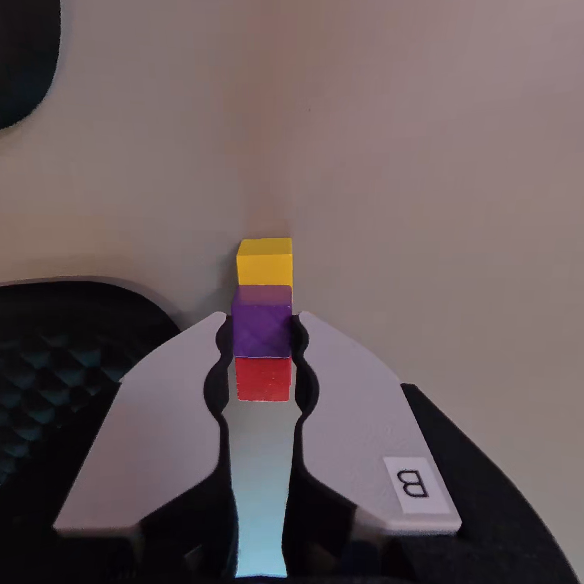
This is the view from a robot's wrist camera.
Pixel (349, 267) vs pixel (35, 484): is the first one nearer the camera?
No
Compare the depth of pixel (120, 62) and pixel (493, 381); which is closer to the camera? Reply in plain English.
Pixel (120, 62) is nearer the lens.
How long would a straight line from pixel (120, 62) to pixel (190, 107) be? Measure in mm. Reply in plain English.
roughly 25mm
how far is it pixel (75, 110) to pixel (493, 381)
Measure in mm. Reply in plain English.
Best guess: 212mm.
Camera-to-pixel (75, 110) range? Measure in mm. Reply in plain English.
It's roughly 140mm from the lens.
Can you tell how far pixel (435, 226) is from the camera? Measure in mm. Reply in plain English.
Approximately 160mm.
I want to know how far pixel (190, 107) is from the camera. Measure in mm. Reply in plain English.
I'd estimate 141mm.
